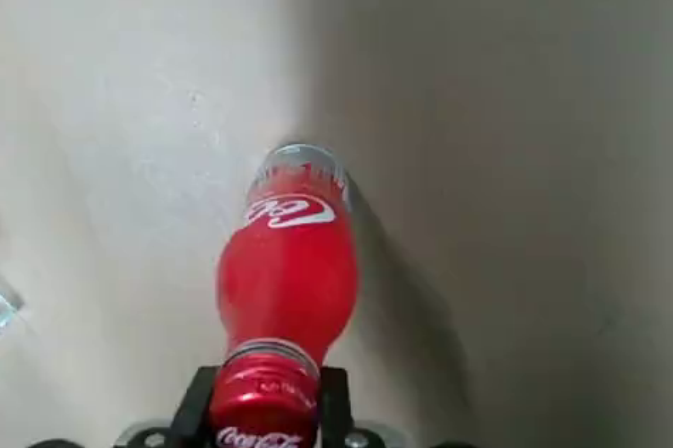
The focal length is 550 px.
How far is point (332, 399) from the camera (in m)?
0.129
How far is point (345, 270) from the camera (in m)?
0.180
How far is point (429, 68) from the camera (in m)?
0.273
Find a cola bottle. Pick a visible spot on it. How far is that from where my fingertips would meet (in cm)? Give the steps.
Where the fingertips would meet: at (273, 397), depth ≈ 15.6 cm
Cola bottle: at (284, 283), depth ≈ 16.2 cm
Forward = object depth - fingertip depth = 16.2 - 15.6 = 0.6 cm
Right of the fingertips ≈ 0.3 cm
Down from the fingertips ≈ -3.2 cm
Straight-line distance = √(forward² + right² + down²) = √(0.6² + 0.3² + (-3.2)²) = 3.3 cm
